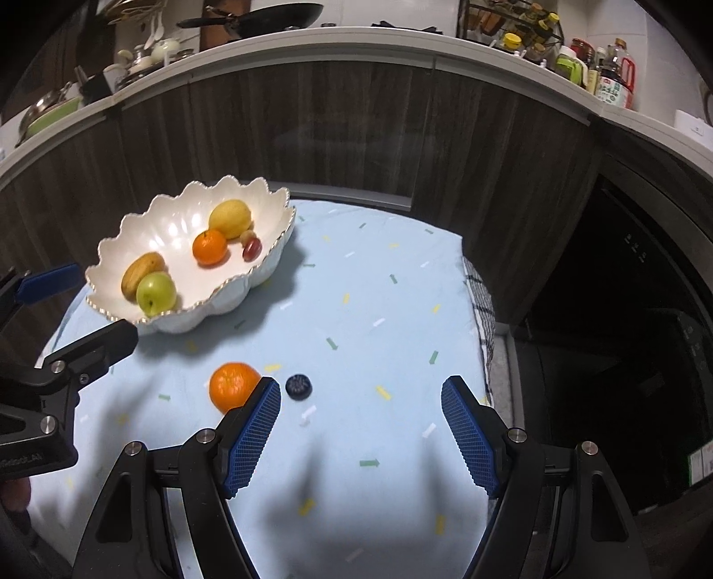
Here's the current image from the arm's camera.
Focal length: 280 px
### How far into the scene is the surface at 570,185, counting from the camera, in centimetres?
44.3 cm

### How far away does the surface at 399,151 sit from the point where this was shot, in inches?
20.2 in

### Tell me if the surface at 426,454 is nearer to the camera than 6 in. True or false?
false

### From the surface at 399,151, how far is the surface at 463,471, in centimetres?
57.0 cm

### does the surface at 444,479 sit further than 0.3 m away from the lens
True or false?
false

